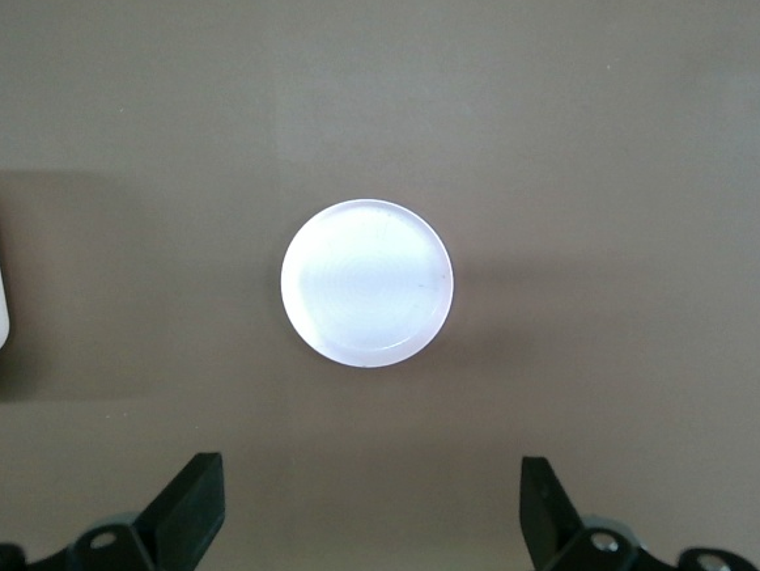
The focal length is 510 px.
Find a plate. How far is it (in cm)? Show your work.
Pixel: (365, 275)
Endpoints: (281, 283), (453, 283)
Span in pixels = 453 - 281 = 172 px
Actual span: about 18.5 cm
Depth = focal length * actual span / span in pixels = 510 * 18.5 / 172 = 54.9 cm
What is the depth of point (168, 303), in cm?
56.2
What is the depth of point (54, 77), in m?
0.512
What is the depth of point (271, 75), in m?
0.518
